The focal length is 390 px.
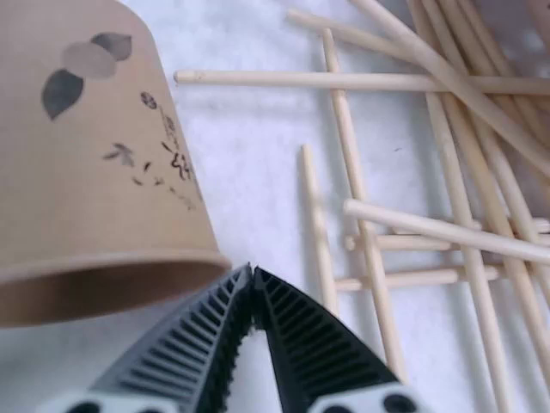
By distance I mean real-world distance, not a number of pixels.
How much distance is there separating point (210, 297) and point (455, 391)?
0.098 metres

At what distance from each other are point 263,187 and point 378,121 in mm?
54

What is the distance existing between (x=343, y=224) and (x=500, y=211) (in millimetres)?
57

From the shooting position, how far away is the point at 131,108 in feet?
0.354

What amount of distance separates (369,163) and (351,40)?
5.2 cm

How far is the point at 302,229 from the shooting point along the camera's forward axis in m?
0.152

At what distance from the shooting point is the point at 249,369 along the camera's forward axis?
14.2cm

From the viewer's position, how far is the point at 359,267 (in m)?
0.148

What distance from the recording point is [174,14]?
0.170 meters

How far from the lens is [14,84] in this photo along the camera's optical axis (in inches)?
3.89

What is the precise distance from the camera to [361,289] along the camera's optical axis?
0.145m

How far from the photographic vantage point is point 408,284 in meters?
0.144

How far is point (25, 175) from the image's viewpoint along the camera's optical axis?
0.295ft

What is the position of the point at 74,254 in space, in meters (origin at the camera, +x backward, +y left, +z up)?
(-0.084, 0.043, -0.010)

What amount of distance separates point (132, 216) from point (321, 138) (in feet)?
0.295

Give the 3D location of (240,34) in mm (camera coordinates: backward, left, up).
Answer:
(-167, 15, 74)

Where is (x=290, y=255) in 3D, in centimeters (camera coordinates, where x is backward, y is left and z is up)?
(-15.0, -0.6, -1.9)

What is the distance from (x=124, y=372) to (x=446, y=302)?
0.116 m
